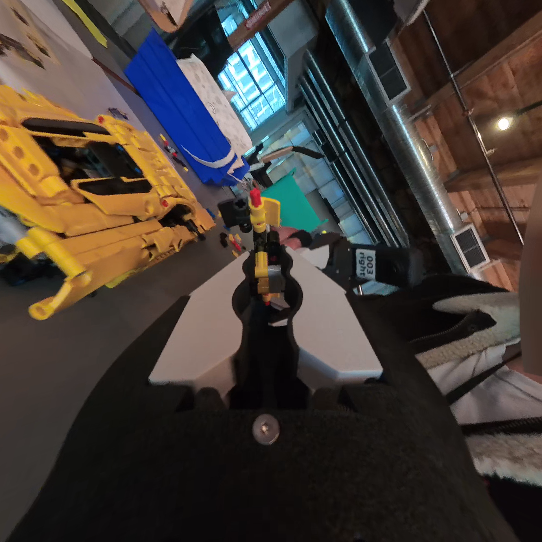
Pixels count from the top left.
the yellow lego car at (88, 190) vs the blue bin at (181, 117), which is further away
The blue bin
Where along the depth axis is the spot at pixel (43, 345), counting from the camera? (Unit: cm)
11.3 centimetres
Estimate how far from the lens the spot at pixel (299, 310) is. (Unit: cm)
8.6 centimetres
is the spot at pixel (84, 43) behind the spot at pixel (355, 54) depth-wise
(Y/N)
N
